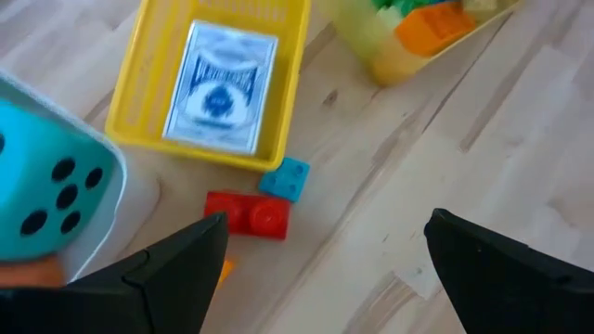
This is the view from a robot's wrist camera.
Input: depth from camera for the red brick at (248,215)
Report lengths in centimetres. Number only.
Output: 21.2
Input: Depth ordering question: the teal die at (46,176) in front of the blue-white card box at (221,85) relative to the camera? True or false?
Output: true
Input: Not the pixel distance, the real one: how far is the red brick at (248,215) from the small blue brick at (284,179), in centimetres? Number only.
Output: 4.0
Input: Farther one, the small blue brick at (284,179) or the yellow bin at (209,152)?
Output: small blue brick
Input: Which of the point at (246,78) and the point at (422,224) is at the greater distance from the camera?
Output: point at (422,224)
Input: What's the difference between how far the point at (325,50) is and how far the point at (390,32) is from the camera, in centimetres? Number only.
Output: 6.9
